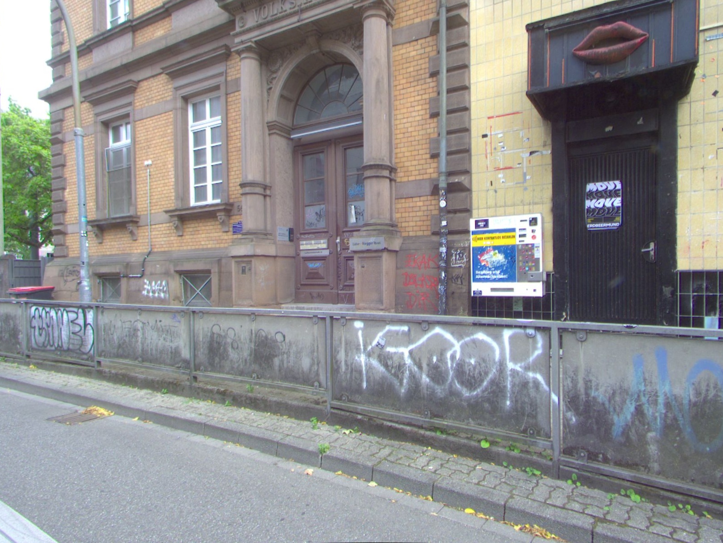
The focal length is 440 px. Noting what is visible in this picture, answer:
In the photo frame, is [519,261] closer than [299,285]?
Yes

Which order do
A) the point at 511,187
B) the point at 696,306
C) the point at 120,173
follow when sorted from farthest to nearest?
the point at 120,173, the point at 511,187, the point at 696,306

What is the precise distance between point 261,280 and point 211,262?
4.80 ft

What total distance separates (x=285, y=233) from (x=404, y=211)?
2.64m

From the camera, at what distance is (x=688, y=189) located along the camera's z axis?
5168 millimetres

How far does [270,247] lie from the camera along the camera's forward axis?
8.25 m

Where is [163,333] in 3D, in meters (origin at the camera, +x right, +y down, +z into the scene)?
(-2.48, 0.75, 5.63)

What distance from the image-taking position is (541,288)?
18.2ft

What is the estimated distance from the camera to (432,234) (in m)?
6.81

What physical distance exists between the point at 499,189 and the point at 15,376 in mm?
7587

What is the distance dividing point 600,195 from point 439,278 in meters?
2.38

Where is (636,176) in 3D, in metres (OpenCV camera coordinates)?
(3.52, -1.17, 5.60)

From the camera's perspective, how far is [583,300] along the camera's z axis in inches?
232

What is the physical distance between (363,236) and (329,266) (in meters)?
1.75

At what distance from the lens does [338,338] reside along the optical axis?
4215 mm

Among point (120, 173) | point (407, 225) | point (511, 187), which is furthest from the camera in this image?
point (120, 173)

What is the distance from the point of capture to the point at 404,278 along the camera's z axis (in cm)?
684

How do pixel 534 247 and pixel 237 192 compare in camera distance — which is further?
pixel 237 192

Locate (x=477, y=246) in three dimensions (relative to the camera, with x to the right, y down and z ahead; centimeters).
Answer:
(158, -33, 599)

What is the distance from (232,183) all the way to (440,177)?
4.44 metres

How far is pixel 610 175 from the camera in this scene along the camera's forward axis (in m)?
5.73

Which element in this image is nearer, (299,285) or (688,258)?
(688,258)

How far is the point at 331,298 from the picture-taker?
8.36m
